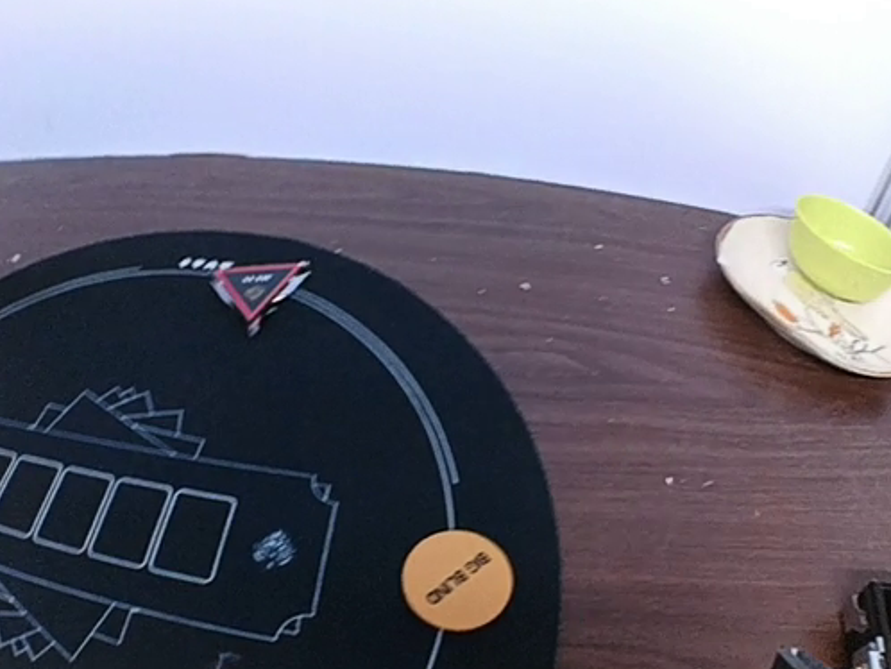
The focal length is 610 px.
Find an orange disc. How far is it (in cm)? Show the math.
Location: (455, 573)
Endpoints: (403, 580), (512, 580)
Size in pixels = 512 - 403 = 109 px
Physical size: about 4.8 cm
Distance = focal length * physical size / size in pixels = 610 * 4.8 / 109 = 26.9 cm
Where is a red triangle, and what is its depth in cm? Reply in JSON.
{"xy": [253, 287], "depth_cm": 36.3}
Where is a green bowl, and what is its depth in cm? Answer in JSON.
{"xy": [841, 229], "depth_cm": 47.2}
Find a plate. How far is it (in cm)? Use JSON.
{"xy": [877, 337], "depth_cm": 42.5}
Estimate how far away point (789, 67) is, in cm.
44.8
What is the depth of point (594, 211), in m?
0.51
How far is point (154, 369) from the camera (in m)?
0.32
